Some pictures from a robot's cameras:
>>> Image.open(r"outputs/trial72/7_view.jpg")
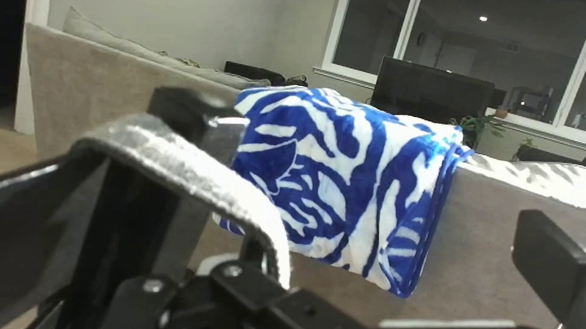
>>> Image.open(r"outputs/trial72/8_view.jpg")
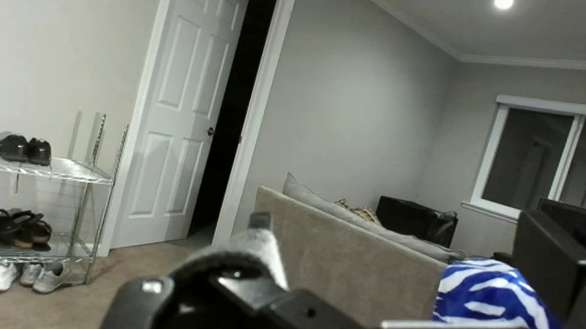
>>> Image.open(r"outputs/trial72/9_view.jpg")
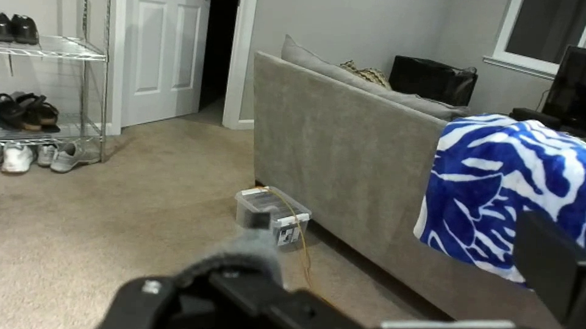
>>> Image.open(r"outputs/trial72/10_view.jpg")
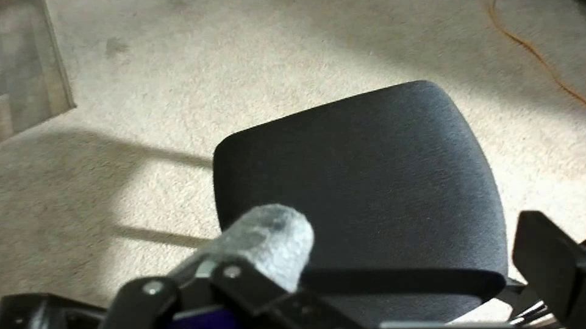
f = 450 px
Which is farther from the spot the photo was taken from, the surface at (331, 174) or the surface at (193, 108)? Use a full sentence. Between the surface at (331, 174) and the surface at (193, 108), the one lying at greater depth is the surface at (193, 108).
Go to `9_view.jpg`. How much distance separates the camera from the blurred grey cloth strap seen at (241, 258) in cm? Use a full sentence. In camera coordinates, the blurred grey cloth strap seen at (241, 258) has a depth of 12.2cm.
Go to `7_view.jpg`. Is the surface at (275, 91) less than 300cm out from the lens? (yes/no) yes
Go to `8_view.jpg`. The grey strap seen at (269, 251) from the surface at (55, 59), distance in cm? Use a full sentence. Going straight from the grey strap seen at (269, 251) to the surface at (55, 59) covers 270.0cm.
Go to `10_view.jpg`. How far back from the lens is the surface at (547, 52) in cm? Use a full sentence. The camera is separated from the surface at (547, 52) by 151.5cm.
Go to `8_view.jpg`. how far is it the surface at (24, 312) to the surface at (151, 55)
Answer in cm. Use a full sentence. The vector from the surface at (24, 312) to the surface at (151, 55) has a length of 156.1cm.
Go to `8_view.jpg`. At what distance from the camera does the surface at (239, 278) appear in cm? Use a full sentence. From the lens, the surface at (239, 278) is about 11.2cm away.
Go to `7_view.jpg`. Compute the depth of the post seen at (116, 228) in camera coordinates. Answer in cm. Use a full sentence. The distance from the camera to the post seen at (116, 228) comes out to 15.1cm.
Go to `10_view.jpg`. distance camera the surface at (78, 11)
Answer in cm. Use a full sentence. From the lens, the surface at (78, 11) is about 228.8cm away.
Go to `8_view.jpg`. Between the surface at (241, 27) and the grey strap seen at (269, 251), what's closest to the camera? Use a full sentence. Depth-wise, of the surface at (241, 27) and the grey strap seen at (269, 251), the nearer is the grey strap seen at (269, 251).
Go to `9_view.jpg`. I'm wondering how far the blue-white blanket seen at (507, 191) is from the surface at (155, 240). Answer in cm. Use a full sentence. The straight-line distance between the surface at (155, 240) and the blue-white blanket seen at (507, 191) is 139.5cm.
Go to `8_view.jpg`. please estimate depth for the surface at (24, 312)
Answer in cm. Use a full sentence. Measured from the camera, the surface at (24, 312) is 212.3cm away.
